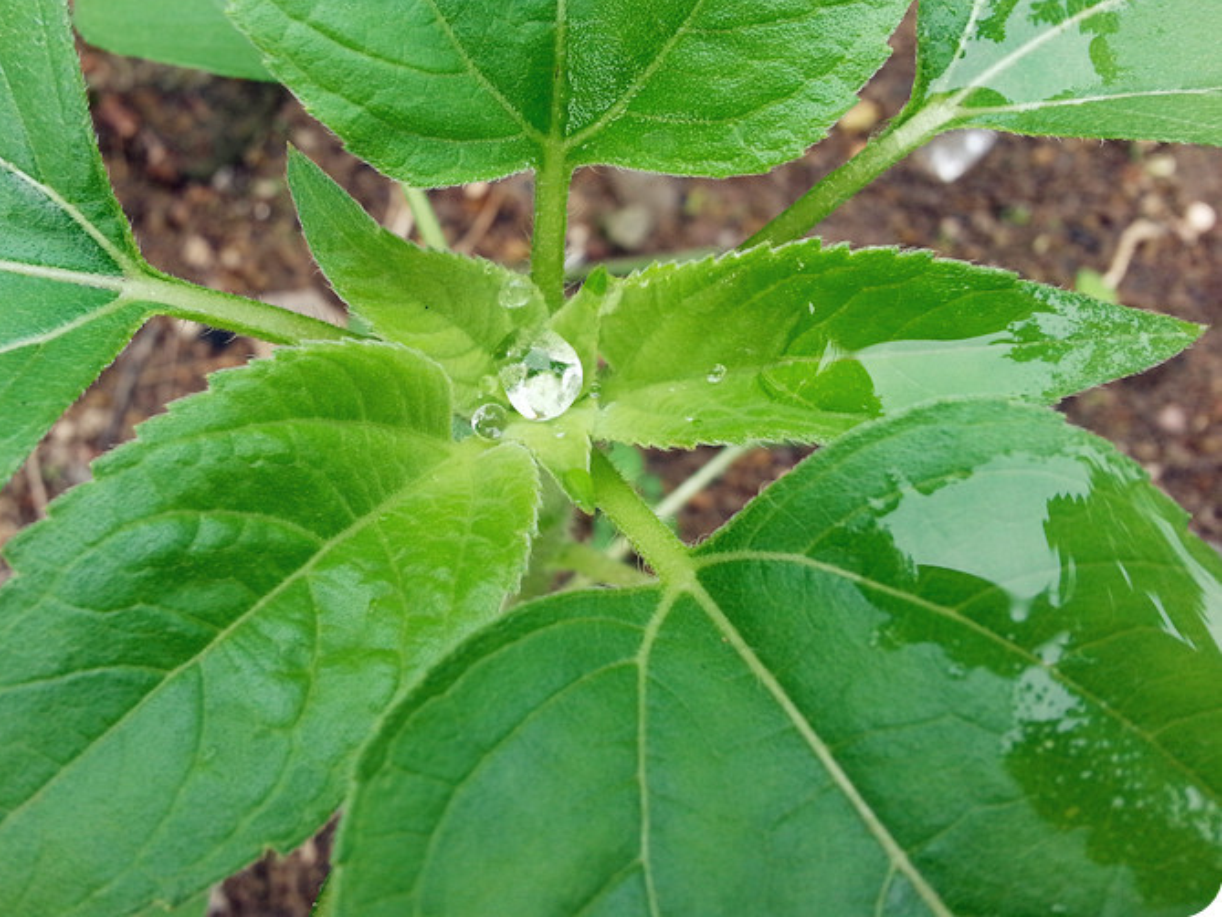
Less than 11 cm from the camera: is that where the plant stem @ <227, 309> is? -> No.
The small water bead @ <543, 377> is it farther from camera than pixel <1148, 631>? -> Yes.
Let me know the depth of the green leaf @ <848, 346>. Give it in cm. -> About 14.7 cm.
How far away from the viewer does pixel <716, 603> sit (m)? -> About 0.142 m.
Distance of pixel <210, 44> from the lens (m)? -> About 0.195 m.
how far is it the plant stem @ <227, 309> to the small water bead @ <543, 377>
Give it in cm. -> About 2.8 cm.
